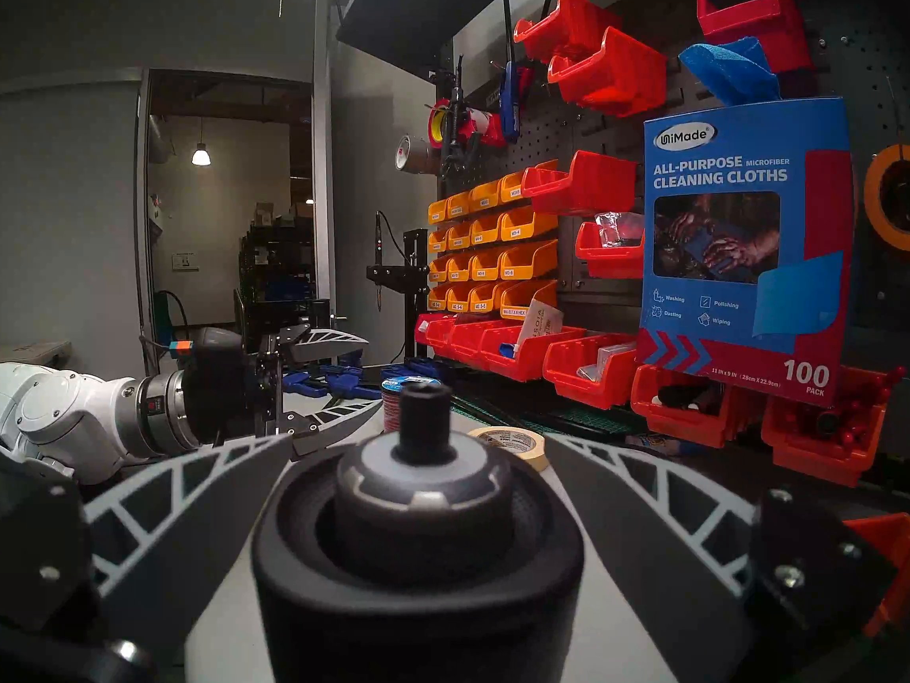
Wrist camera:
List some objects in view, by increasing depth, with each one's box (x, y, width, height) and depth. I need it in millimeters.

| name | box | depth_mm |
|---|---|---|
| blue cloth | [679, 37, 102, 69] | 261 |
| red plastic bin | [631, 364, 135, 84] | 338 |
| red plastic bin | [575, 222, 69, 57] | 445 |
| red plastic bin | [548, 27, 118, 90] | 452 |
| red plastic bin | [522, 150, 115, 66] | 523 |
| masking tape roll | [469, 426, 80, 46] | 526 |
| red plastic bin | [543, 334, 95, 75] | 538 |
| red plastic bin | [481, 325, 104, 57] | 596 |
| yellow plastic bin | [499, 239, 59, 41] | 691 |
| yellow plastic bin | [500, 279, 57, 41] | 777 |
| yellow plastic bin | [499, 206, 60, 35] | 780 |
| yellow plastic bin | [469, 281, 45, 32] | 849 |
| yellow plastic bin | [471, 214, 32, 32] | 849 |
| yellow plastic bin | [471, 249, 31, 32] | 857 |
| yellow plastic bin | [446, 222, 25, 29] | 936 |

